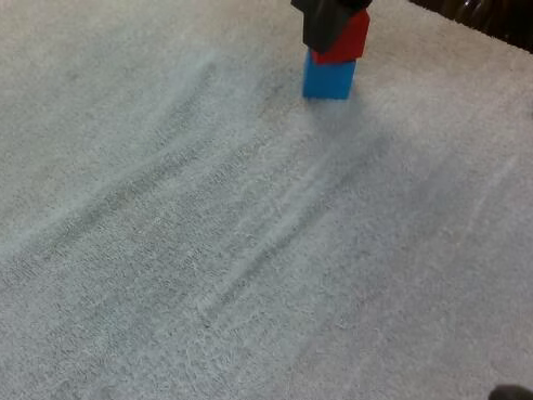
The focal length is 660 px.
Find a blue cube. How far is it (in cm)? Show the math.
Location: (329, 80)
Edges: (304, 73), (352, 83)
Size in the image = √((352 − 304)² + (83 − 73)²) = 49 px
Physical size ≈ 4.0 cm
Distance from the camera = focal length × physical size ÷ size in the image = 660 × 4.0 ÷ 49 = 53.9 cm
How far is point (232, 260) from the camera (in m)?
0.461
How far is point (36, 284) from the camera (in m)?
0.449
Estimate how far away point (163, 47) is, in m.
0.607
